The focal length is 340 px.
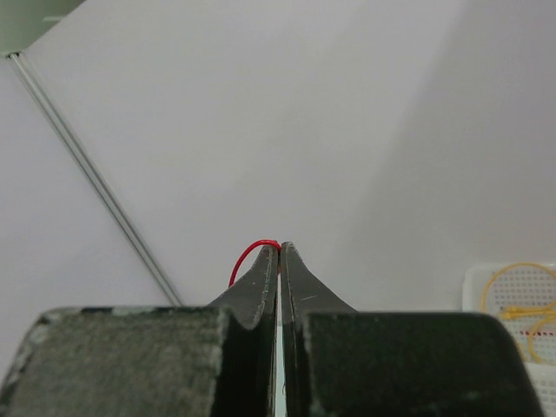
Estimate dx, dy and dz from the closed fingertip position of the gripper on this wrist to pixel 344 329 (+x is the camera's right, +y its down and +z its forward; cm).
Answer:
(0.7, -0.5, -11.7)

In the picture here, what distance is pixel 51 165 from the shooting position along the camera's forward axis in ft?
2.865

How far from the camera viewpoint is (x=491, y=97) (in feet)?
1.883

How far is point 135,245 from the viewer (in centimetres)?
103.6

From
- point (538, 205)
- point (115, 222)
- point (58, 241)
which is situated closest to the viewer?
point (538, 205)

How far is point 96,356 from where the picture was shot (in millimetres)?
31

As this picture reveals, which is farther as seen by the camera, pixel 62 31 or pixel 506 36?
pixel 62 31

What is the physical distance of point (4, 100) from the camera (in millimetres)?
807

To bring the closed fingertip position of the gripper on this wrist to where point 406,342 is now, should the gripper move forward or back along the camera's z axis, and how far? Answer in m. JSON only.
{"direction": "back", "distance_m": 0.118}

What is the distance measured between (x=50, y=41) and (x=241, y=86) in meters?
0.494

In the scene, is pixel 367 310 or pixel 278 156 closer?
pixel 278 156

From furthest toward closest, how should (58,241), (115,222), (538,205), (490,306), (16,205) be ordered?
(115,222)
(58,241)
(16,205)
(490,306)
(538,205)

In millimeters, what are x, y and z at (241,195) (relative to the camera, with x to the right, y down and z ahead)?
(-101, -39, 839)

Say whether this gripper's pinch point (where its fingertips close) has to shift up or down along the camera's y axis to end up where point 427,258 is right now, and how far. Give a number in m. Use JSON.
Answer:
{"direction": "down", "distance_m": 0.091}

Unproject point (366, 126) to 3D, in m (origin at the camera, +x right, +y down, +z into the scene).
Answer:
(0.165, -0.165, 0.664)

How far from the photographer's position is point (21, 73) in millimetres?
839

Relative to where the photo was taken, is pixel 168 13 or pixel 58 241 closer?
pixel 168 13

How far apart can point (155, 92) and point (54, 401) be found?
2.764 ft

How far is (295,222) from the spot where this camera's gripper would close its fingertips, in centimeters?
68.0

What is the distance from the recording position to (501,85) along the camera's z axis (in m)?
0.561

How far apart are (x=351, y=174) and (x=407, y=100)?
182 mm

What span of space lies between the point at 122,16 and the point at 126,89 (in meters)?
0.152

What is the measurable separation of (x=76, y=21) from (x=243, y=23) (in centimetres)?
40.8

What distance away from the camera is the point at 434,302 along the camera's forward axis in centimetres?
82.0

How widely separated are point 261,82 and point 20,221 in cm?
64.7

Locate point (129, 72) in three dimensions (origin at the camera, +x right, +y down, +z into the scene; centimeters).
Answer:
(-34.7, -31.5, 76.8)

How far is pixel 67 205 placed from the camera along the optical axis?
2.916 ft
